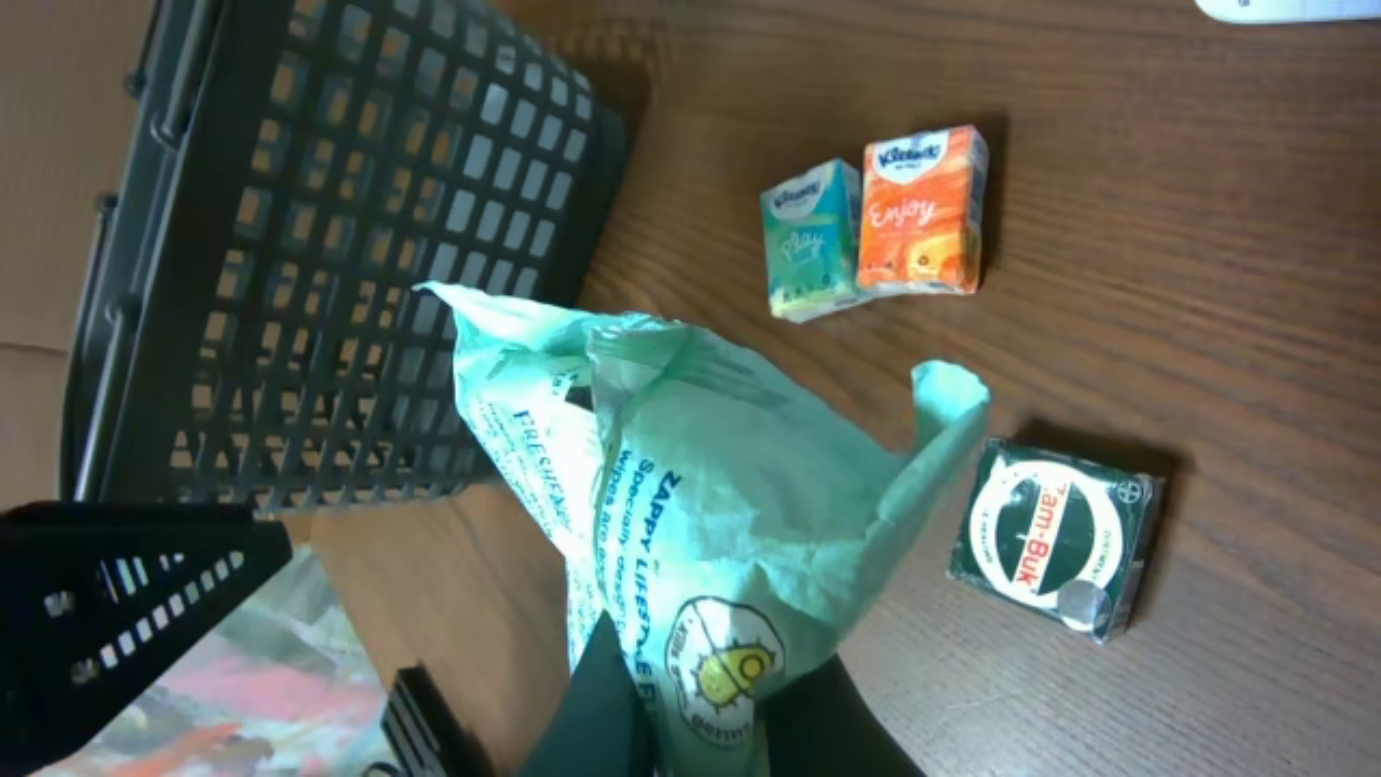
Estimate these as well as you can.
Stretching a string straight from the camera to each, which of the mint-green crinkled plastic packet at (730, 514) or the orange Kleenex pack at (922, 169) needs less string?

the mint-green crinkled plastic packet

With focus locked on the mint-green crinkled plastic packet at (730, 514), does the orange Kleenex pack at (922, 169) sit behind the focus or in front of the focus?

behind the focus

To set a sponge in the same half of the image as the orange Kleenex pack at (922, 169), should the robot put it in the left or right half?

right

